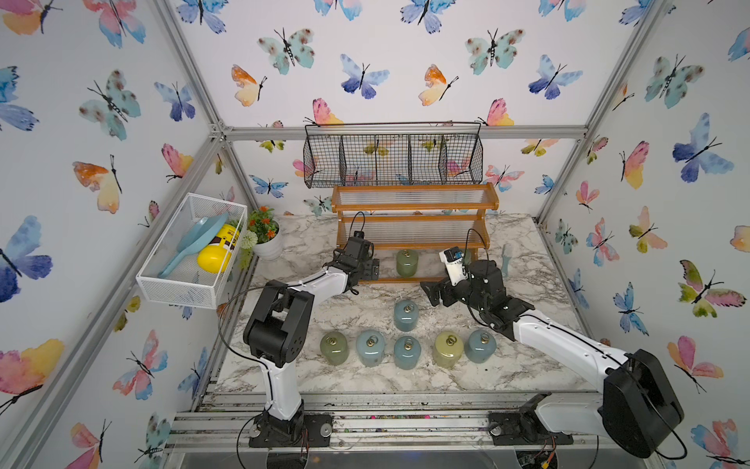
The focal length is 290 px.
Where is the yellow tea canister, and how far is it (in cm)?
(448, 345), 80.6 cm
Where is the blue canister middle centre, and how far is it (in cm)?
(481, 344), 82.2 cm
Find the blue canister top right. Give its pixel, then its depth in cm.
(407, 349), 80.3 cm
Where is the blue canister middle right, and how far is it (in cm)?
(406, 312), 87.3 cm
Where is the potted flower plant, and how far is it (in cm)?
(263, 235), 103.1 cm
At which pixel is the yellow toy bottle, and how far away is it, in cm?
(214, 258), 71.0 cm
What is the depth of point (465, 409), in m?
0.81
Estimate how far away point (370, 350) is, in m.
0.81
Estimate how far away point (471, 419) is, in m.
0.78
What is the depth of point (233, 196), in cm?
108.2
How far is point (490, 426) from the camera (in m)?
0.75
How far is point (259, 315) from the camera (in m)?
0.52
